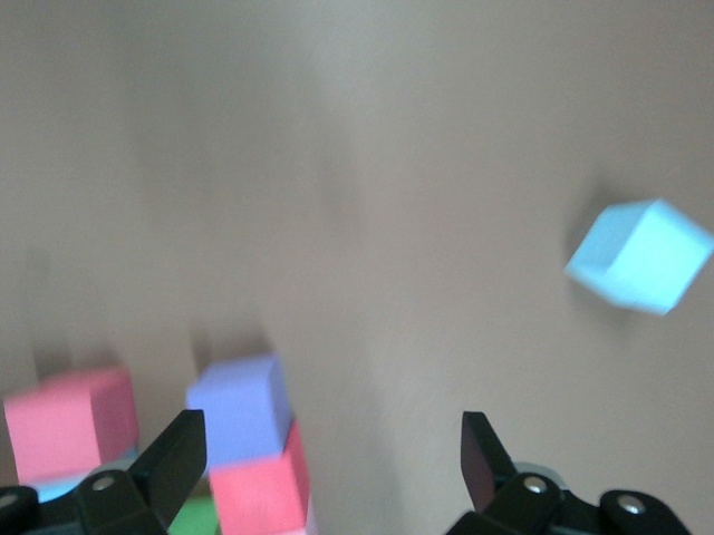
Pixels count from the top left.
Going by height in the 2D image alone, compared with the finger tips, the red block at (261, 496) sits lower.
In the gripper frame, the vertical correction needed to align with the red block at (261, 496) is 10.6 cm down.
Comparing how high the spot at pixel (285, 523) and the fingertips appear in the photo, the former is lower.
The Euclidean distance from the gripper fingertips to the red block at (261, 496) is 17.5 cm.
